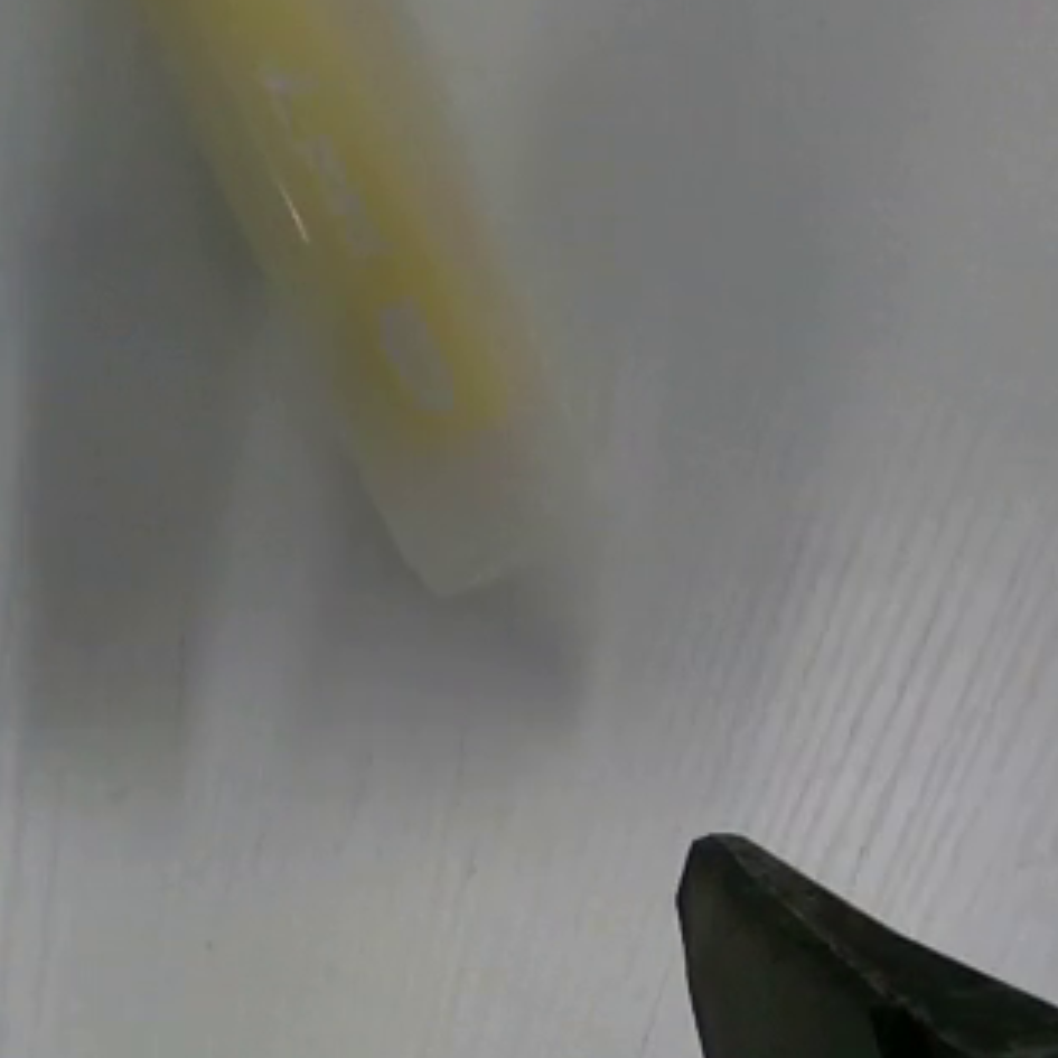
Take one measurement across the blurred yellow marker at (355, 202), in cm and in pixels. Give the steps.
True size ≈ 2.3 cm
Endpoints: (258, 250), (445, 159)
Apparent size = sqrt((445 - 258)^2 + (250 - 159)^2) = 208 px
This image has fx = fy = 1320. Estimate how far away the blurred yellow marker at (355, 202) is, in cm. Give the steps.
Depth = focal length * true size / apparent size = 1320 * 2.3 / 208 = 14.6 cm
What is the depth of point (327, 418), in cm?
15.9
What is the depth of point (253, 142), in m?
0.145
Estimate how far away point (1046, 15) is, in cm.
14.4
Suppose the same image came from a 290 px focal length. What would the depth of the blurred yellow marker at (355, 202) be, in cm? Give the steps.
Depth = focal length * true size / apparent size = 290 * 2.3 / 208 = 3.2 cm
